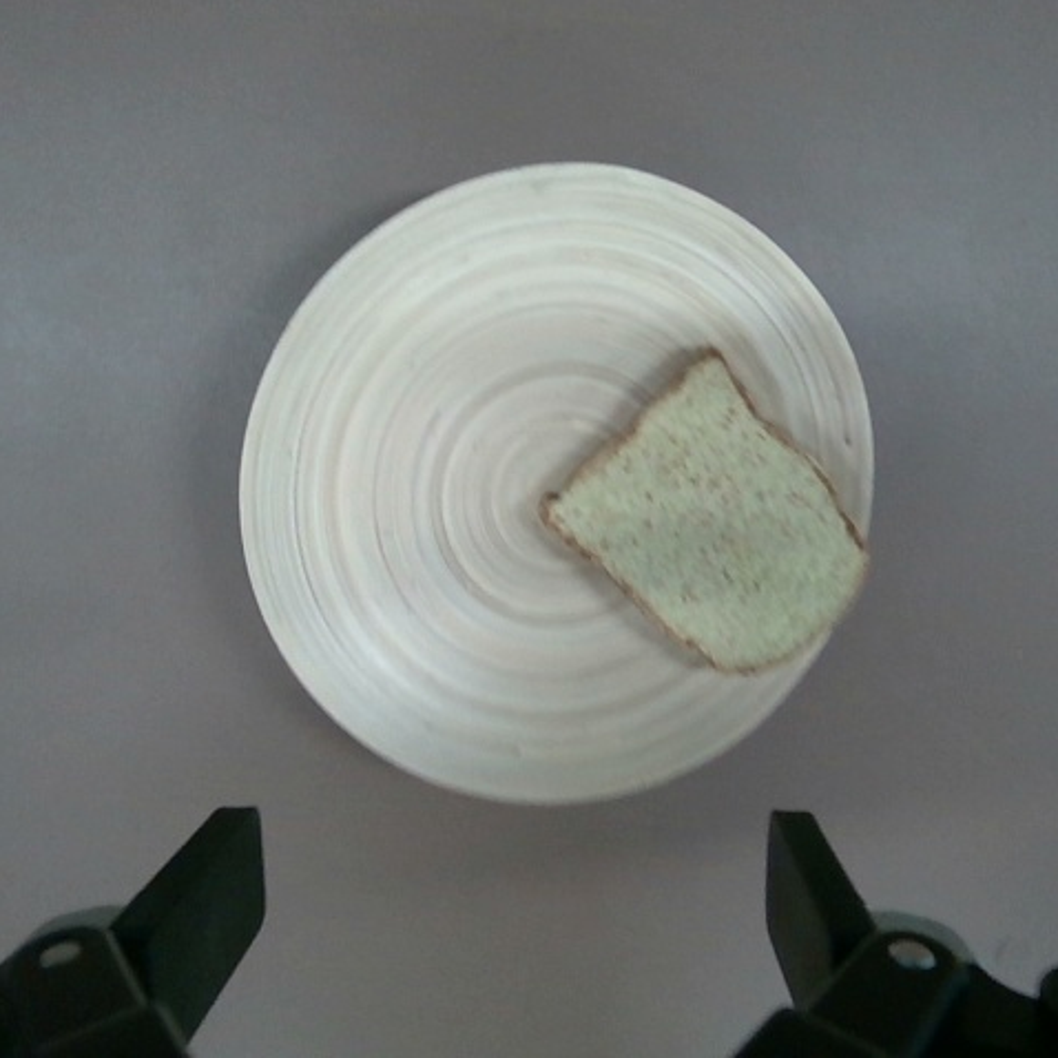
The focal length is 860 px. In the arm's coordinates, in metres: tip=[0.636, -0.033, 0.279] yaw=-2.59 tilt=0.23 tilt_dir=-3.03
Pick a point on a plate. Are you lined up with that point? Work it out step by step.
Plate: at (510, 317)
Where the gripper would land: (432, 566)
Offset right in the picture ≈ 0.040 m
Offset up in the picture ≈ 0.118 m
Picture right, in the arm's axes = (cos(yaw), sin(yaw)) = (cos(-2.59), sin(-2.59)) = (-0.852, -0.524)
Picture up, in the arm's axes = (-sin(yaw), cos(yaw)) = (0.524, -0.852)
Move = offset right × picture right + offset up × picture up = 0.040 × (-0.852, -0.524) + 0.118 × (0.524, -0.852) = (0.028, -0.121) m
New position = tip + move = (0.636, -0.033) + (0.028, -0.121) = (0.664, -0.154) m
Distance to move = √(0.028² + (-0.121)²) = 0.124 m
Lined up (within 0.02 m)? 0.124 ≥ 0.02, so no
